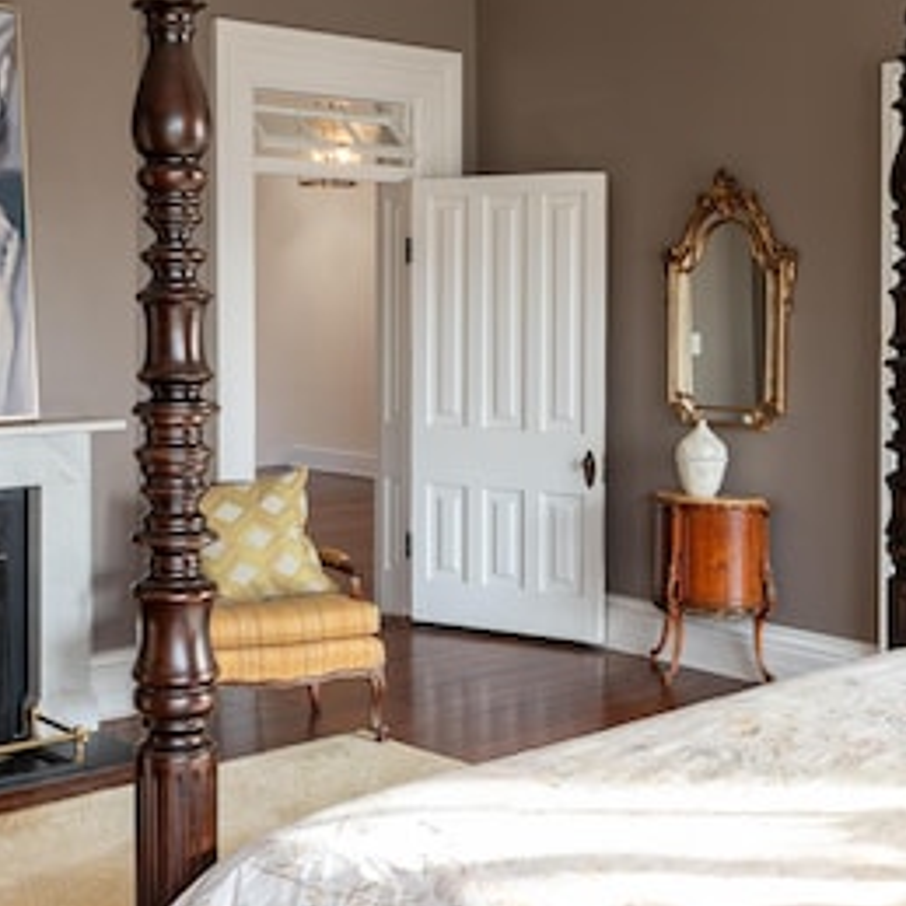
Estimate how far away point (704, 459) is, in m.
5.699
